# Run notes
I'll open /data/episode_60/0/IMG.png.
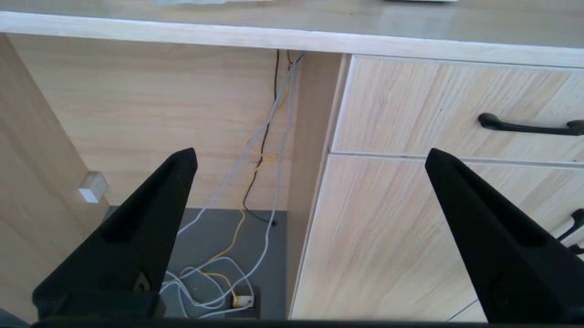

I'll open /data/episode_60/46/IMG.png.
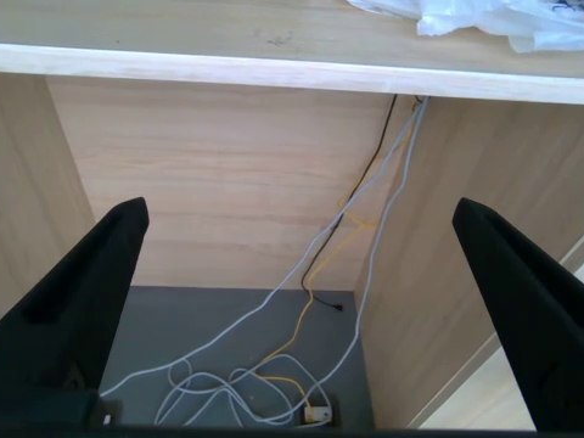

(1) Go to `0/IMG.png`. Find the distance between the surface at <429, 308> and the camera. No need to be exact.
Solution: About 81cm
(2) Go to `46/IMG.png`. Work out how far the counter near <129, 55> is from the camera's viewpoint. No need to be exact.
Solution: About 26cm
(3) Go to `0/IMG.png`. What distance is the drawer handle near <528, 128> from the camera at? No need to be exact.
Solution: About 34cm
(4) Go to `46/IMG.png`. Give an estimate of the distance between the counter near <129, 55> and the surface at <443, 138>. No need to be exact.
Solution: About 61cm
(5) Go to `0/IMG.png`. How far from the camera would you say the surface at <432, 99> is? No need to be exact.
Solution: About 33cm
